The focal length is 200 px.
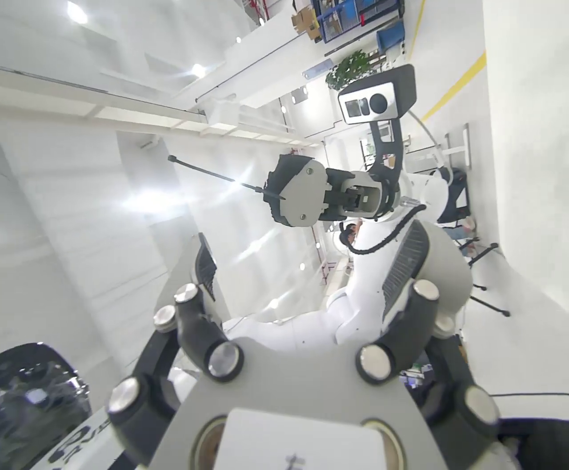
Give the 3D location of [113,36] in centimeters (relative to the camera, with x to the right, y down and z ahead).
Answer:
(-309.6, -301.0, 323.6)

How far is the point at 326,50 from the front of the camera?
13.474ft

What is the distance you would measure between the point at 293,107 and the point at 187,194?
4797 mm

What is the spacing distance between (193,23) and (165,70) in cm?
147.7

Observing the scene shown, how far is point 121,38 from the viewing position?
130.72 inches

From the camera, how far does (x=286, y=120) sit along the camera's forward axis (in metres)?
7.228

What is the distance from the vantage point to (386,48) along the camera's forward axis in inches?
153.40

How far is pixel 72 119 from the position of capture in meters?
3.253

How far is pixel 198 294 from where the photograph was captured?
81 millimetres

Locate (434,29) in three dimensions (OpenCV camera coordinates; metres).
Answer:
(1.650, -2.365, 2.462)

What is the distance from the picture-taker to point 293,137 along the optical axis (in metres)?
6.802

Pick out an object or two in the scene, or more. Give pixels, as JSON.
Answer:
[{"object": "zip tie", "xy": [205, 170]}]

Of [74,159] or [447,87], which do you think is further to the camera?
[74,159]

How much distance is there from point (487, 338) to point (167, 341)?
361.8 centimetres

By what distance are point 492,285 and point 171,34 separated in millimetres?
6757

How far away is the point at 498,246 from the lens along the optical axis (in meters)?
1.884

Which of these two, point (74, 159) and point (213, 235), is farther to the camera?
point (213, 235)
